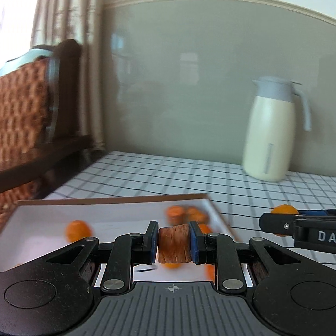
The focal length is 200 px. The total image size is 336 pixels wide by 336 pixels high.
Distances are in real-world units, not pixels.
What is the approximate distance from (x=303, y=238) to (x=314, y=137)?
595 millimetres

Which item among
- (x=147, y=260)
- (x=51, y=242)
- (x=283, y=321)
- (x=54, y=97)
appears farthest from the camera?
(x=54, y=97)

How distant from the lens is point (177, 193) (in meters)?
0.428

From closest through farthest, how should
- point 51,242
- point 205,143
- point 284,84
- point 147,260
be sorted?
point 147,260 < point 51,242 < point 284,84 < point 205,143

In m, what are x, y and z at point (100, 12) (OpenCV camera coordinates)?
(-0.238, -0.547, 0.526)

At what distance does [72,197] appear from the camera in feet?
1.284

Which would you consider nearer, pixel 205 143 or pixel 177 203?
pixel 177 203

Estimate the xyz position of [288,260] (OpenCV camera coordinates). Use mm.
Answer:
(52, 40, 70)

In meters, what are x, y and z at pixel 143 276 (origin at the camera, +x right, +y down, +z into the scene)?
(-0.031, 0.132, 0.222)

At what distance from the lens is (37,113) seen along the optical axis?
0.507 meters

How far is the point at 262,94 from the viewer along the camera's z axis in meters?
0.446

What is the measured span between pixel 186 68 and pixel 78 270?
0.621 metres

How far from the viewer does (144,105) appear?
2.110ft

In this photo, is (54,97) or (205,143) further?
(205,143)

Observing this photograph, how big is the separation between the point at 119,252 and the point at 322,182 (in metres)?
0.645

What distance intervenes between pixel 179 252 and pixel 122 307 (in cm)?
7.0

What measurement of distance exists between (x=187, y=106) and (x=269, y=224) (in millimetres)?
514

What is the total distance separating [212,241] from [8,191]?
0.747m

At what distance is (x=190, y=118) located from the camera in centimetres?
62.3

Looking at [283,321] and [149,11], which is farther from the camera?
[149,11]

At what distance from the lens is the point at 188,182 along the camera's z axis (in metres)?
0.480

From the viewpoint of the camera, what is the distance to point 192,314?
1.80 inches

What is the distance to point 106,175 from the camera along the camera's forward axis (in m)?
0.501
